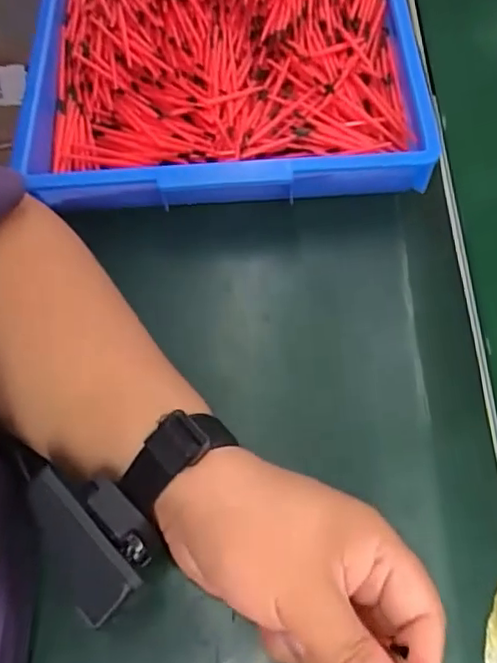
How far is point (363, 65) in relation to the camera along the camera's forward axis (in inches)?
17.73

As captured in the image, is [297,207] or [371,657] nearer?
[371,657]

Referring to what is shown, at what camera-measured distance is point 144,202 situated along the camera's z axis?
429mm

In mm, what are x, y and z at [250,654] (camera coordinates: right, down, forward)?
(1, 165, 328)

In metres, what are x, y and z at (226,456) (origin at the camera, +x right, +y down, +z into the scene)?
(-0.010, 0.057, 0.290)

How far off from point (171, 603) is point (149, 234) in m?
0.254

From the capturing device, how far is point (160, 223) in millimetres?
456

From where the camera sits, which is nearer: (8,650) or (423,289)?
(8,650)

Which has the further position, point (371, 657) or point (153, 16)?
point (153, 16)

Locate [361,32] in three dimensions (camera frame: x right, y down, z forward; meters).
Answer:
(0.089, -0.237, 0.467)

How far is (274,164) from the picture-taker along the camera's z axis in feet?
1.296

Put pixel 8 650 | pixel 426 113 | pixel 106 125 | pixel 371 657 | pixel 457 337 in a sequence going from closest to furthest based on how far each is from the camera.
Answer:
pixel 371 657 → pixel 8 650 → pixel 426 113 → pixel 106 125 → pixel 457 337

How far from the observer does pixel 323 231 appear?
0.455m

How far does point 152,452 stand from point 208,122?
0.850ft

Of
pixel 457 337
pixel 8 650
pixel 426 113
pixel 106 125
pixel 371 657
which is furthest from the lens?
pixel 457 337

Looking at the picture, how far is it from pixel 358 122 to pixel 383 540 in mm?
290

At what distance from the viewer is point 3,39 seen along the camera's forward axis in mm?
1449

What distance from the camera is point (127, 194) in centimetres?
41.8

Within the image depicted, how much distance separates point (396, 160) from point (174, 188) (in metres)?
0.148

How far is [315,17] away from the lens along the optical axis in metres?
0.465

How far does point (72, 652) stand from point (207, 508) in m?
0.130

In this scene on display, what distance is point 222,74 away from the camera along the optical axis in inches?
18.36

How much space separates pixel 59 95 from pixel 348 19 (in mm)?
232
